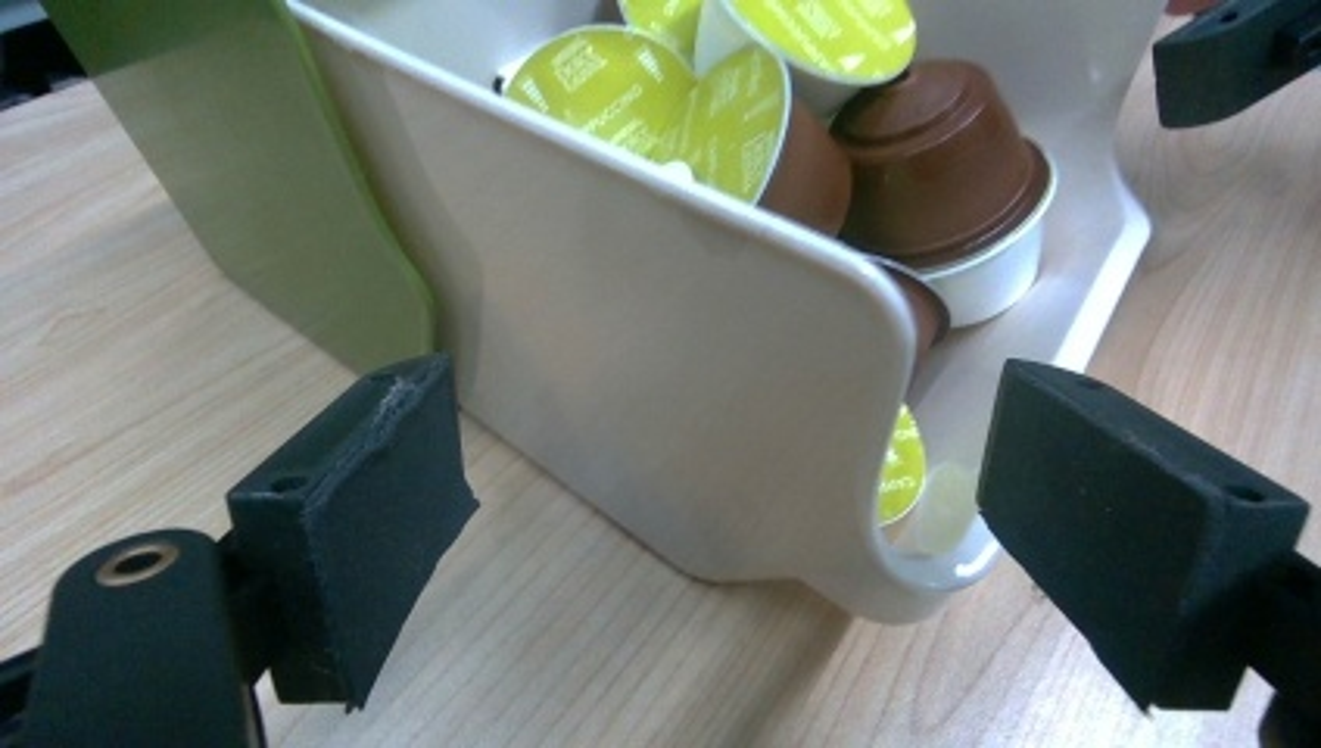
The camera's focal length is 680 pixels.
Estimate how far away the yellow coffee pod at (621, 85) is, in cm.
15.5
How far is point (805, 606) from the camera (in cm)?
16.1
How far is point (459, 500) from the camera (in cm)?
10.3
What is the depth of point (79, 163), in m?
0.30
